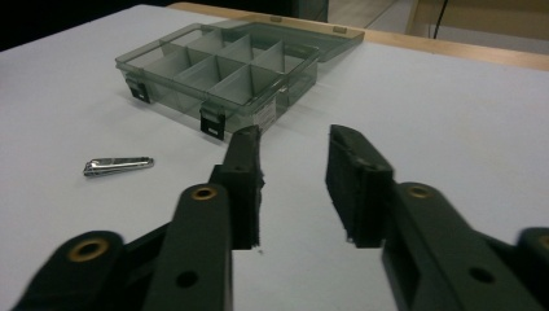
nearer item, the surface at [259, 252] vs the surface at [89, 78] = the surface at [259, 252]
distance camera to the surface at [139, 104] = 32.1 cm
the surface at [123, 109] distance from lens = 31.6 cm
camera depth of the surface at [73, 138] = 28.5 cm
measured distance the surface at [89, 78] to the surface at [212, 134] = 23.8 cm
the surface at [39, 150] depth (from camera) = 27.4 cm
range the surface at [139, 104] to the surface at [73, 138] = 7.4 cm
